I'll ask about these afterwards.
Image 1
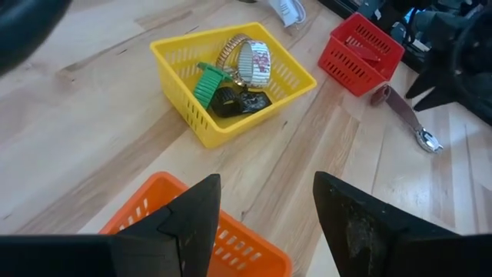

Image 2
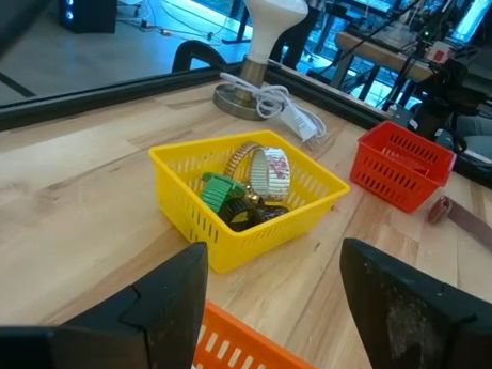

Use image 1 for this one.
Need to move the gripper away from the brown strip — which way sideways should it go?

right

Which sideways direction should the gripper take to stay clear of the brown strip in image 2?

left

